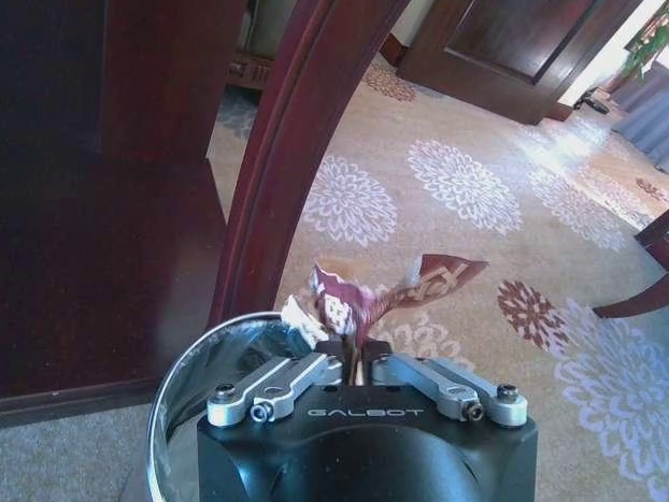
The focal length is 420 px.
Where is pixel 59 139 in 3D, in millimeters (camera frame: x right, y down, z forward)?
(-440, -179, 664)

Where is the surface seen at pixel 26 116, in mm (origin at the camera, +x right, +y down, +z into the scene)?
(-463, -202, 622)

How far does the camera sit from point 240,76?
1.02 m

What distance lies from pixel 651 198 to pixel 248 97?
209.2cm

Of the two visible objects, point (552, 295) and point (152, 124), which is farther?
point (552, 295)

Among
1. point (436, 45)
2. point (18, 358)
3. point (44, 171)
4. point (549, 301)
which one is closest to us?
point (18, 358)

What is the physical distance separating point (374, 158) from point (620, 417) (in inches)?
33.82

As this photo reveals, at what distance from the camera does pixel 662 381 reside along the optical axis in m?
1.08

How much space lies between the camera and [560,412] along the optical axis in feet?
2.79

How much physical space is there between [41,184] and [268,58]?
1.988ft

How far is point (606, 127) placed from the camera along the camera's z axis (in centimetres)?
276.1

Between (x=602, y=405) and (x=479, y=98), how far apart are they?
1.43 metres

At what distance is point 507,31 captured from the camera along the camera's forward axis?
1.72 m

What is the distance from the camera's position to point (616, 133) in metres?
2.77

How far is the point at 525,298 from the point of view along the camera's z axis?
3.494 ft

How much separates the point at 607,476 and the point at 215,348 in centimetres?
80.8

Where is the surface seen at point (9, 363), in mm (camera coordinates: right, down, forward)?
(-362, 126, 461)

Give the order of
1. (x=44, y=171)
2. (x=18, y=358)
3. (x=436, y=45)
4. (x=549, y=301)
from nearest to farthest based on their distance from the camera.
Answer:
(x=18, y=358), (x=44, y=171), (x=549, y=301), (x=436, y=45)

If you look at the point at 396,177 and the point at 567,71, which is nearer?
the point at 396,177

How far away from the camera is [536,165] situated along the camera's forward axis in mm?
1746

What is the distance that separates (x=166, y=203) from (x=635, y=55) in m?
2.70

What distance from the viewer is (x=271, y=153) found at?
0.38 meters

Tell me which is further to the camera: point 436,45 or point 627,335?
point 436,45
